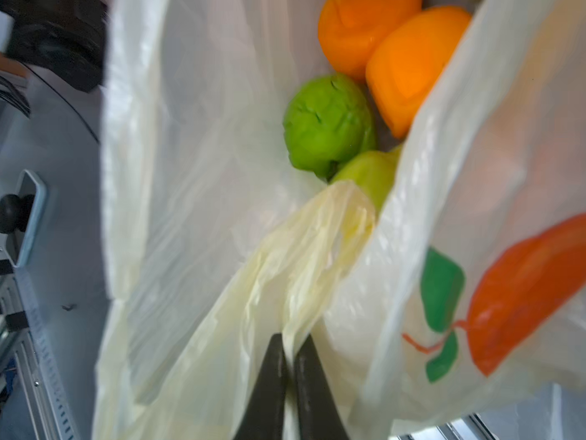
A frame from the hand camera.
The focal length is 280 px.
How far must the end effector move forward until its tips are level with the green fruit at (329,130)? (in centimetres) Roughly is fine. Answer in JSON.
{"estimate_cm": 12}
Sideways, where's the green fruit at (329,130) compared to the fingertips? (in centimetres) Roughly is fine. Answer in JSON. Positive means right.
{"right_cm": 3}
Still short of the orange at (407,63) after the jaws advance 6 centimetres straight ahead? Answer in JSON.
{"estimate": true}
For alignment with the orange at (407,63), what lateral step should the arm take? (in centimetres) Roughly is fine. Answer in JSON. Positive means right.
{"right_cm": 7}
